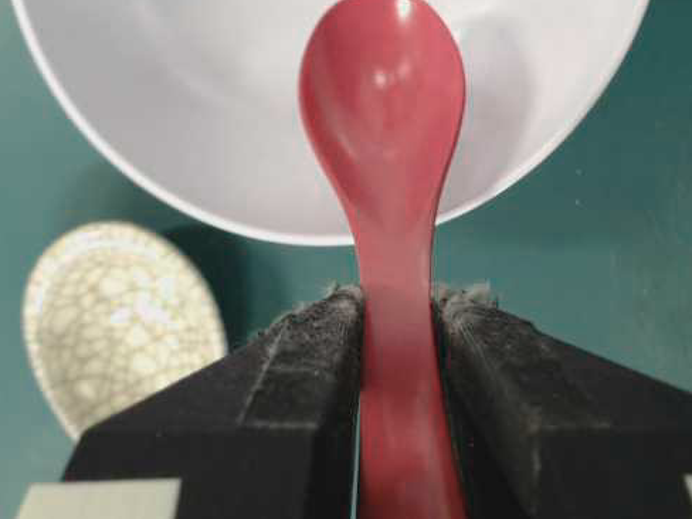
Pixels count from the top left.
From the camera's viewpoint, the closer of the spot at 124,511 and the spot at 134,304 is the spot at 124,511.
Ranking the spot at 377,190 and the spot at 667,441 by depth, the farther comes out as the spot at 377,190.
Between the spot at 572,328 and the spot at 285,224, the one more in the foreground is the spot at 285,224.
